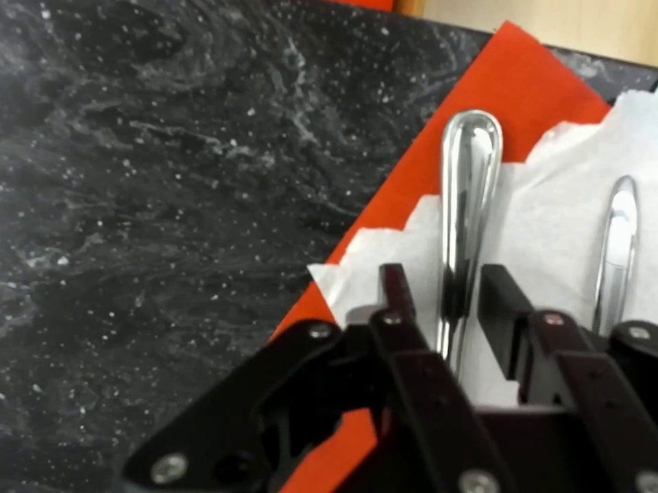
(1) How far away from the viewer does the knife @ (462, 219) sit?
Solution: 6.8 in.
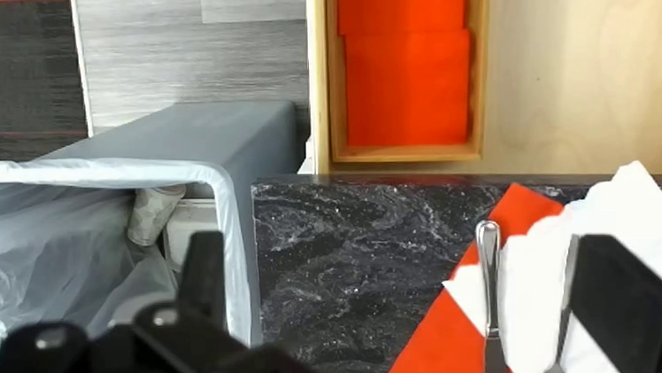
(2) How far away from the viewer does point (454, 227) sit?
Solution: 23.5 in.
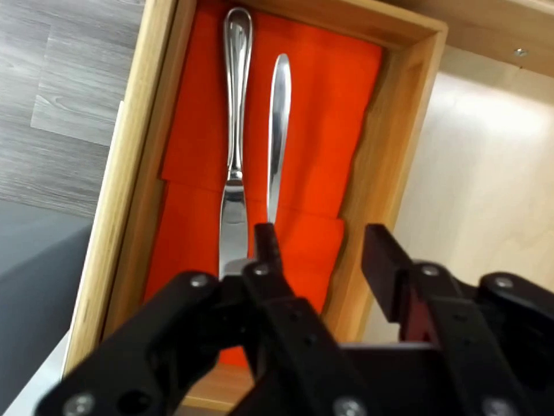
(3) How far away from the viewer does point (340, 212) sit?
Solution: 12.1 in.
